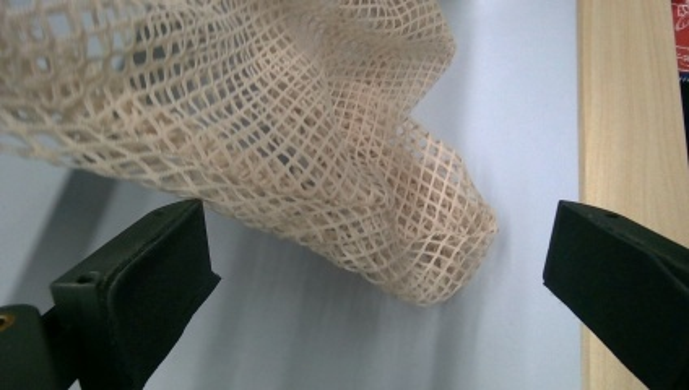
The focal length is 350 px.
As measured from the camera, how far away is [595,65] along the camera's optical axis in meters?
0.203

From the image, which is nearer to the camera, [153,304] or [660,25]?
[153,304]

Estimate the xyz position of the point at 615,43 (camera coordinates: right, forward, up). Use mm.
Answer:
(159, 206, 90)

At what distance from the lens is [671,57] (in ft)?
0.648

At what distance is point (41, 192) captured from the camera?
0.735ft

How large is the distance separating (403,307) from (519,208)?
0.244ft

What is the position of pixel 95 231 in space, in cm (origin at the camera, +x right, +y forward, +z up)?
(-14.9, 20.9, -2.2)

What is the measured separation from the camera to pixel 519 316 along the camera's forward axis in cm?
15.6

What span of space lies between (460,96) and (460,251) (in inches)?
3.81

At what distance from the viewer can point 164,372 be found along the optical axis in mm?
181

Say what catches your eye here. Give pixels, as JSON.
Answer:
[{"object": "mesh", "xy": [423, 236]}]

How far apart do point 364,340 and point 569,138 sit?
145 mm

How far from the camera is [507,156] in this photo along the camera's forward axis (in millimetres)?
182

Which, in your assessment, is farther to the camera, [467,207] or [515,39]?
[515,39]

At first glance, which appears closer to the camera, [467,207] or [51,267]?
[467,207]

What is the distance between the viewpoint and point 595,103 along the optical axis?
19.6 cm

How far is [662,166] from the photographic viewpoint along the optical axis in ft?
0.587

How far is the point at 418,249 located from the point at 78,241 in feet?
0.652
